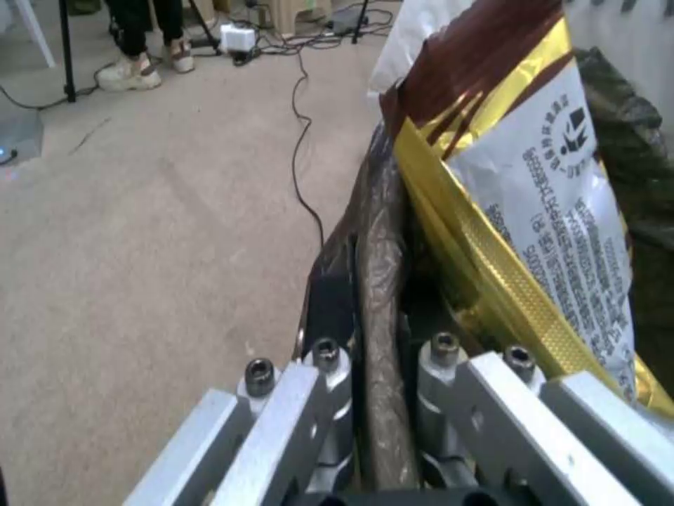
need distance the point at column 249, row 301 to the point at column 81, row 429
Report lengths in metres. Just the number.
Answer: 0.317
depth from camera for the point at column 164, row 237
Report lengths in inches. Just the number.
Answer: 33.3
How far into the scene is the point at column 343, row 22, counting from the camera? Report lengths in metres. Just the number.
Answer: 1.883
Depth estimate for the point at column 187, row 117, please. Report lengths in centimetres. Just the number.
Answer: 126.4
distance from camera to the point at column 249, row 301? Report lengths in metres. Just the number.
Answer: 0.715
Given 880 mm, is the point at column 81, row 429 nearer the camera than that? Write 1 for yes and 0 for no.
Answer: 1
